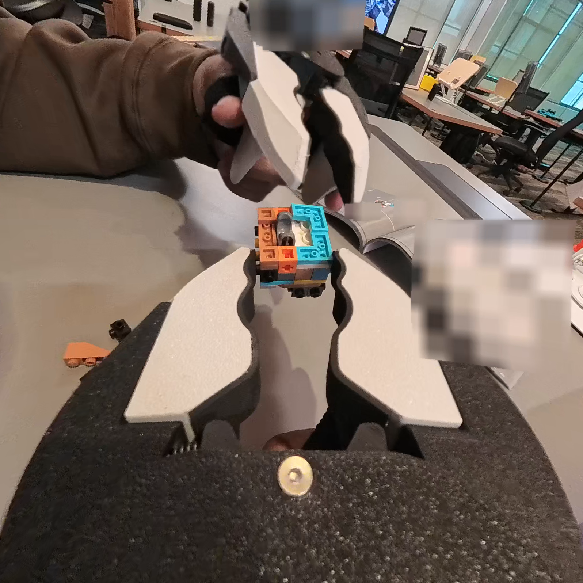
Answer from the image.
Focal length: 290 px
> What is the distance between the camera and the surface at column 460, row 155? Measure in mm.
Depth: 3747 millimeters.
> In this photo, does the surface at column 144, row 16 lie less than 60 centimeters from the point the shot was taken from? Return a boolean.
False
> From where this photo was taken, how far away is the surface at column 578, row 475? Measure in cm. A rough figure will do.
I'd estimate 20 centimeters.
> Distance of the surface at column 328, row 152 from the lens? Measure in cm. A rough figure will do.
Looks like 16 centimeters.
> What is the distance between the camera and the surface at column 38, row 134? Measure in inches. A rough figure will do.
Approximately 9 inches.
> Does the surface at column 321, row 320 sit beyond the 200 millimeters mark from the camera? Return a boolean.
True
